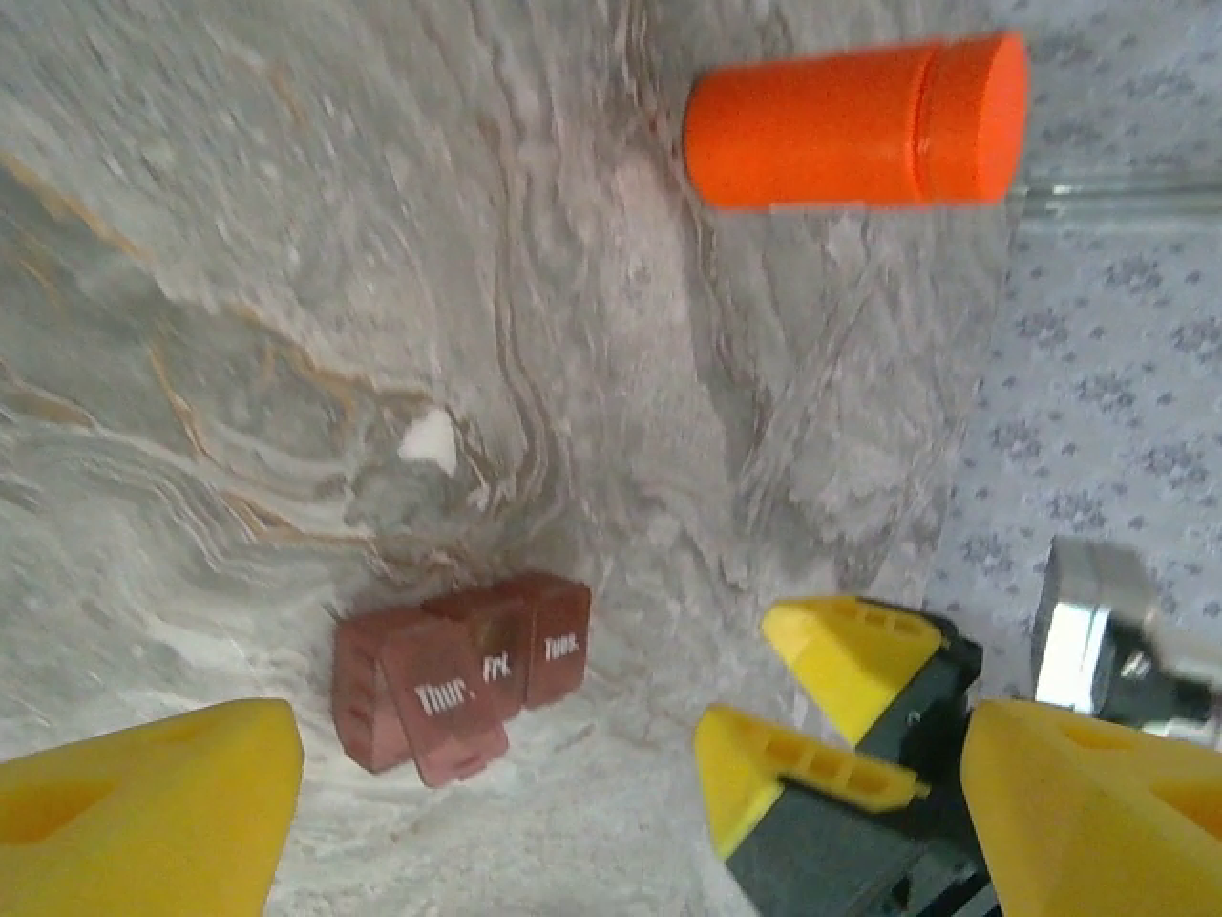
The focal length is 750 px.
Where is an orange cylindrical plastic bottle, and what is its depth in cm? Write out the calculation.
Position in the image: (898, 125)
Edges: (683, 125), (1023, 117)
Size in the image = sqrt((1023 - 683)^2 + (125 - 117)^2) = 340 px
Physical size ≈ 11.6 cm
Distance = focal length * physical size / size in the image = 750 * 11.6 / 340 = 25.6 cm
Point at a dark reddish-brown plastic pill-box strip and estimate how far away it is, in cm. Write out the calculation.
Position in the image: (409, 696)
Edges: (375, 614), (440, 783)
Size in the image = sqrt((440 - 375)^2 + (783 - 614)^2) = 181 px
Physical size ≈ 4.9 cm
Distance = focal length * physical size / size in the image = 750 * 4.9 / 181 = 20.3 cm
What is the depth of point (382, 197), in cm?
19.3
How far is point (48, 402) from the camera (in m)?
0.145
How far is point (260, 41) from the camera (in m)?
0.163
